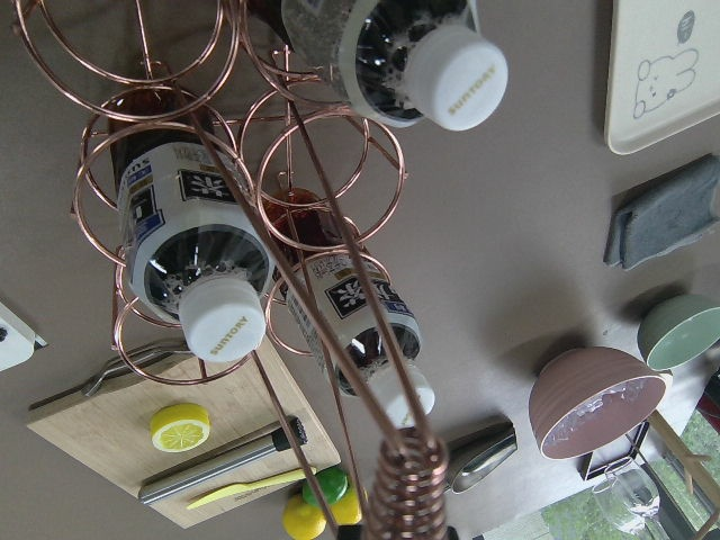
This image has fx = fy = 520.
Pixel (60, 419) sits 506 mm from the camera.
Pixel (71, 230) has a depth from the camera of 395 mm.
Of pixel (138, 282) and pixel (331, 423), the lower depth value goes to pixel (138, 282).
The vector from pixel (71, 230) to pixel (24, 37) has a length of 162 mm.
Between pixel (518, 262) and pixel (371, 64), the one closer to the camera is pixel (371, 64).
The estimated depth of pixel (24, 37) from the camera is 268 mm.
